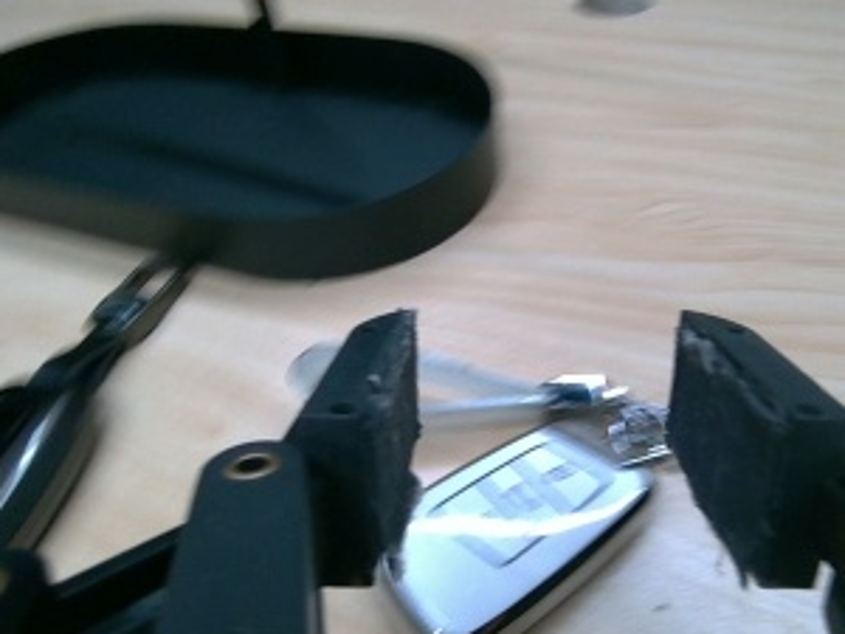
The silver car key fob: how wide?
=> Looks like 0.038 m.
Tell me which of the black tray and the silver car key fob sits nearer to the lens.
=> The silver car key fob is nearer the lens.
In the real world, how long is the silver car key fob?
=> Maybe 0.061 m.
